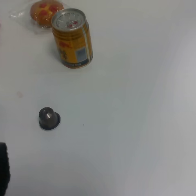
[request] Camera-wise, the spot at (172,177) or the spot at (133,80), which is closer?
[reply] The spot at (172,177).
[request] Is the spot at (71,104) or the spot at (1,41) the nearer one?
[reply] The spot at (71,104).
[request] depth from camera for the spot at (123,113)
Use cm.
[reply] Around 42.6 centimeters.
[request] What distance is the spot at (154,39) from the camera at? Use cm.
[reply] Around 52.9 centimeters.
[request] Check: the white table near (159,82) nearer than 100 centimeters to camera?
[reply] Yep.
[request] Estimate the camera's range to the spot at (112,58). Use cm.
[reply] Around 50.3 centimeters.
